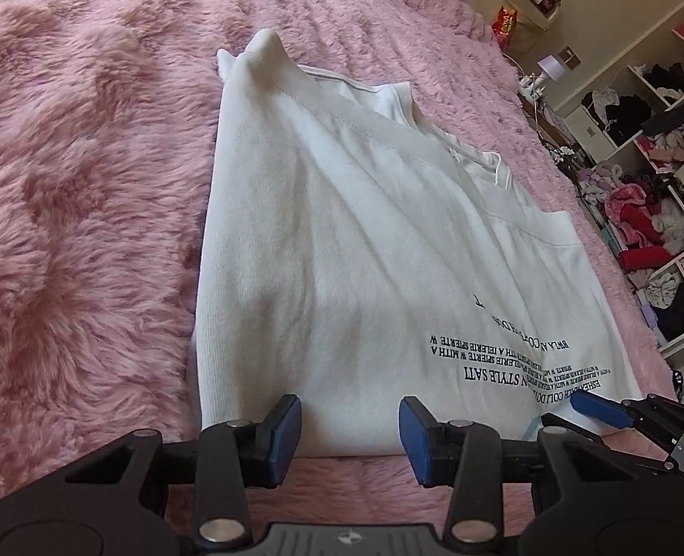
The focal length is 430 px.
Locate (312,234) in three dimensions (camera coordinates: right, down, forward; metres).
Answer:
(-0.014, -0.020, 0.202)

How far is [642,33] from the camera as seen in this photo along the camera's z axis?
1947 millimetres

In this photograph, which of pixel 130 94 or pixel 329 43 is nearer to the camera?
pixel 130 94

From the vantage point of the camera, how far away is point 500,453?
3.39 inches

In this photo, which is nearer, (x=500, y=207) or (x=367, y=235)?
(x=367, y=235)

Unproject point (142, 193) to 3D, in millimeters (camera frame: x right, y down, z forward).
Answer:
(-81, -36, 161)

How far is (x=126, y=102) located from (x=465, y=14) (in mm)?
1485

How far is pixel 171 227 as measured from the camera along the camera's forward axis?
6.35 inches

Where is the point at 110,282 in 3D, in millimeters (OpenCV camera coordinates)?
(-79, 0, 133)

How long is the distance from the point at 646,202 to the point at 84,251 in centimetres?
254.7

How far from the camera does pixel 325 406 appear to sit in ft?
0.53

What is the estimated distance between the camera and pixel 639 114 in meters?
2.12

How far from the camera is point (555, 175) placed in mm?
841

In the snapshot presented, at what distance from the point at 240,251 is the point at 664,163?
2572 mm

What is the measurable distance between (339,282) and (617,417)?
10.21 inches

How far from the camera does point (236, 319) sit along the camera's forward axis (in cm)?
15.1

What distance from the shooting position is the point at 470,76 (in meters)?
0.98

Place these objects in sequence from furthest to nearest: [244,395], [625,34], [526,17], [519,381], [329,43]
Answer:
[625,34], [526,17], [329,43], [519,381], [244,395]

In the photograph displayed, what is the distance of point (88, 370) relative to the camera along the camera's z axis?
113 mm

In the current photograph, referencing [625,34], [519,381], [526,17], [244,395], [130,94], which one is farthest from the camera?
[625,34]

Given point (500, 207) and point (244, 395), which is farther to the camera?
point (500, 207)

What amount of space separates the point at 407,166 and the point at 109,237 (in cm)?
24.2

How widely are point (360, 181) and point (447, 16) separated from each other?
134.1 cm
